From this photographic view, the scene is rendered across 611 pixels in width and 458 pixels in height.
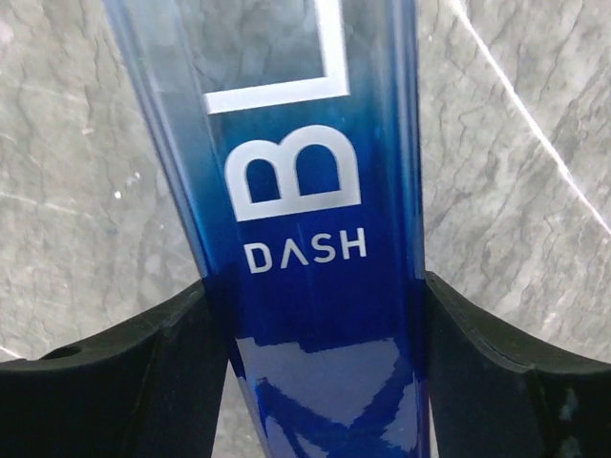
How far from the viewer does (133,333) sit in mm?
90

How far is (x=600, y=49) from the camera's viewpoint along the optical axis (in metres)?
0.137

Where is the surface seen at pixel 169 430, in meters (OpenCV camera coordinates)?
(-0.029, 0.044, 0.092)

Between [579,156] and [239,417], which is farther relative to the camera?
[239,417]

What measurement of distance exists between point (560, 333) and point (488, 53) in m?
0.147

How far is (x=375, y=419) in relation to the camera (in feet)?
0.435

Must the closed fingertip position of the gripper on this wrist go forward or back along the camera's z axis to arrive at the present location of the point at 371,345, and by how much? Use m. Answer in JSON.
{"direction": "back", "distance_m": 0.027}

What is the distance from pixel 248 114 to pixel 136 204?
0.082 metres

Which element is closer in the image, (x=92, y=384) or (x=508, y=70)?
(x=92, y=384)

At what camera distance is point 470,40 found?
0.136m

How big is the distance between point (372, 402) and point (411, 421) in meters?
0.016

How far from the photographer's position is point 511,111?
14.7 centimetres

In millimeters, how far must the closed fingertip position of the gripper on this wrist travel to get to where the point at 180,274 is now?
66

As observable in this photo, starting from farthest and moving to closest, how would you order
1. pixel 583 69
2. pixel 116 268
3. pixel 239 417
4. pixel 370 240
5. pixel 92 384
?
pixel 239 417, pixel 116 268, pixel 583 69, pixel 370 240, pixel 92 384

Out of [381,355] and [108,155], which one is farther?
[108,155]

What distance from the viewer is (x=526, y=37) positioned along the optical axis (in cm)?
13.5

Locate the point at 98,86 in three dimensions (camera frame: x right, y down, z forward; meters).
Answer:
(-0.068, -0.047, 0.142)

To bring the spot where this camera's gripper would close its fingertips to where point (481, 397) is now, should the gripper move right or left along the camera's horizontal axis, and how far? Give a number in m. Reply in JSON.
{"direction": "right", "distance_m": 0.025}

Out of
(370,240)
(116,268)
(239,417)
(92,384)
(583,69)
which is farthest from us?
(239,417)

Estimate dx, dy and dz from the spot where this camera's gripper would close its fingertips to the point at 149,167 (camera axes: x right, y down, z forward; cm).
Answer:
(-6.5, -4.0, 0.7)

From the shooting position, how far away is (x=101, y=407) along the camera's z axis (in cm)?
6.8

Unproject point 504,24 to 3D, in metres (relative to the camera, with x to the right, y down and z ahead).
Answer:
(0.068, -0.070, 0.133)

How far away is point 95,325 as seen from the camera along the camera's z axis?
0.189 meters

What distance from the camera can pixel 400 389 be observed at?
128 millimetres

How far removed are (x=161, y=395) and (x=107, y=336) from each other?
1.7 centimetres

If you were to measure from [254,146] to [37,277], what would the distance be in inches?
5.04

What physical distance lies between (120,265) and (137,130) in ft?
0.191
